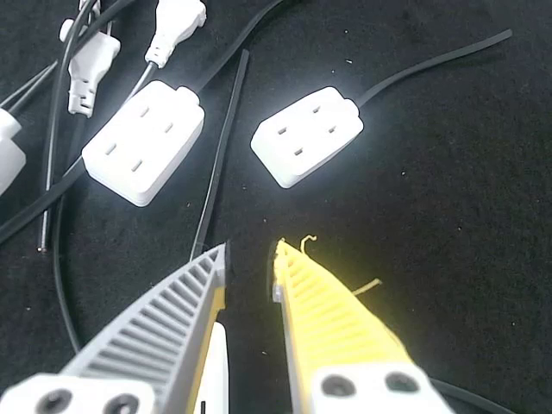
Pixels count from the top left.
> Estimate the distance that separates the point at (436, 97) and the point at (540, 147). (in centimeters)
7.0 centimeters
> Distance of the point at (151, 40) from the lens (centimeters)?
19.5 centimeters
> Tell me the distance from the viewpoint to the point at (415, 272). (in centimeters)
18.8 centimeters
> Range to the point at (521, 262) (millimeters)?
204 millimeters
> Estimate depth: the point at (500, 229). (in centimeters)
20.8 centimeters
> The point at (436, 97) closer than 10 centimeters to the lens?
no
